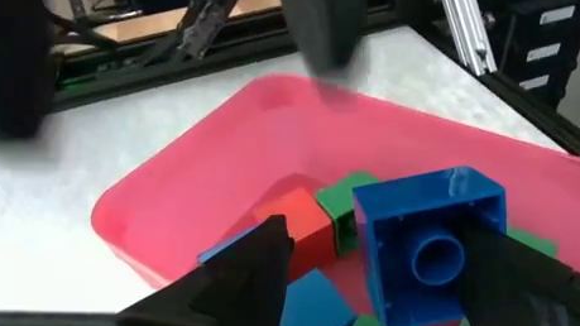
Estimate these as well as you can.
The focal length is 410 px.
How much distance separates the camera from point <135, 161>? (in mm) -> 296 mm.
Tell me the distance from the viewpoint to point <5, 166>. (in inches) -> 12.2 in.
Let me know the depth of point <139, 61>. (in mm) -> 360 mm.
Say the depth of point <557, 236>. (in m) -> 0.165 m.
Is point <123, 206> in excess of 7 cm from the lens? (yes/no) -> Yes.
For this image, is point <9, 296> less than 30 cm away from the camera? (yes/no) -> Yes.
